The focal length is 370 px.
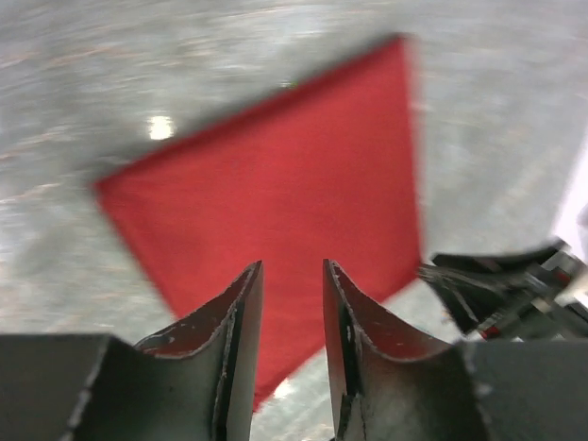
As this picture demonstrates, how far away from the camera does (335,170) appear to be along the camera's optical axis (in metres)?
0.295

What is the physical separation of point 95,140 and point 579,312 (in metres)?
0.364

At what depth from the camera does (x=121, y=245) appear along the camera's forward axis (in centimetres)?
21.8

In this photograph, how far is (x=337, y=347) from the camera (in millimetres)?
95

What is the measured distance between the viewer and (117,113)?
19.2cm

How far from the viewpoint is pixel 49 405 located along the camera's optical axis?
0.101 ft

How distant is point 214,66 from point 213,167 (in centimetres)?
5.9

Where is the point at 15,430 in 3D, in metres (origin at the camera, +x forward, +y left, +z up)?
(0.030, 0.023, -0.017)

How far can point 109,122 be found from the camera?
0.626 ft

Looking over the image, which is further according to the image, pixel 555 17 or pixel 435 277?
pixel 555 17

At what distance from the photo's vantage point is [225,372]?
0.070 metres

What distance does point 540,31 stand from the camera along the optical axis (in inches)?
15.75

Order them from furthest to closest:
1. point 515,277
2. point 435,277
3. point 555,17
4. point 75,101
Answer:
point 555,17
point 435,277
point 515,277
point 75,101

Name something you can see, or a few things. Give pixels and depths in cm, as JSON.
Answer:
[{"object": "napkin", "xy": [291, 183], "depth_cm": 27.3}]

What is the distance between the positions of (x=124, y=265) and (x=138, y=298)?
0.027m

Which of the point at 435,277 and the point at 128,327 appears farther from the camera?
the point at 435,277

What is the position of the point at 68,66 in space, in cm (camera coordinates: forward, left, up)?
(17.3, 10.6, 7.2)

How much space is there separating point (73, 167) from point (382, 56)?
226mm
